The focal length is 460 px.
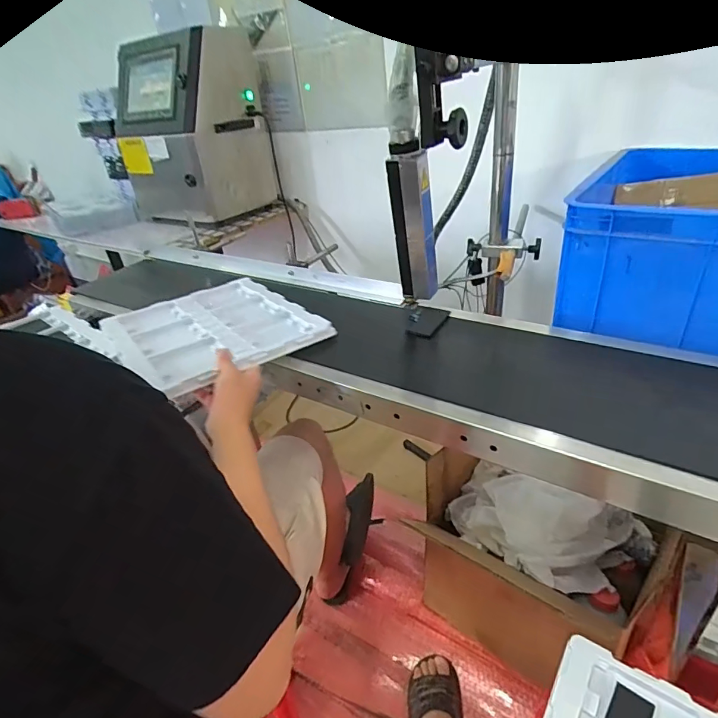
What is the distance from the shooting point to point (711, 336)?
671 mm

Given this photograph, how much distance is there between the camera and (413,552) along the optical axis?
124.3 centimetres

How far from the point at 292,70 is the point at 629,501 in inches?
53.36

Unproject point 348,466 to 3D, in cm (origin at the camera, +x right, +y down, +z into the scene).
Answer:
(-3.3, 34.3, 145.0)

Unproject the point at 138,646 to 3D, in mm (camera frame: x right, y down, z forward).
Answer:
(-159, 207, 328)

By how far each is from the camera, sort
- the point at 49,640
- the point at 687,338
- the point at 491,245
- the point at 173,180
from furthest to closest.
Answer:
the point at 173,180 > the point at 491,245 > the point at 687,338 > the point at 49,640

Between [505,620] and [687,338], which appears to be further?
[505,620]

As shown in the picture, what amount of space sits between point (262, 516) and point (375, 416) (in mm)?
381

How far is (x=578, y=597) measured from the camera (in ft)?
2.60

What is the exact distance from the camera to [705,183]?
852mm

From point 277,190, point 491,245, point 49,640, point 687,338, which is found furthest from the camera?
point 277,190

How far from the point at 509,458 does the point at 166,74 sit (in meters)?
1.24

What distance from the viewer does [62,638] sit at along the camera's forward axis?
280 mm

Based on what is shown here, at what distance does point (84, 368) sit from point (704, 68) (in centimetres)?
116.6

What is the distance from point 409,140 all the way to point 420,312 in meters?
0.25

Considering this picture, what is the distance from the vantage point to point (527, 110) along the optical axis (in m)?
1.03

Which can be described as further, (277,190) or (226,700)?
(277,190)

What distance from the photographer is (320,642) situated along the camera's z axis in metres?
1.04

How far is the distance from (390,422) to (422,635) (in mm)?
534

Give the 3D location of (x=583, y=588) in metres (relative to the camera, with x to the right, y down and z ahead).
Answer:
(0.388, 0.396, 0.788)

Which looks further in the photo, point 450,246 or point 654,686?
point 450,246

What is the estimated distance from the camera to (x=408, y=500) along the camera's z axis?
4.557 feet

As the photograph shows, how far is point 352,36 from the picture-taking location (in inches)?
47.96
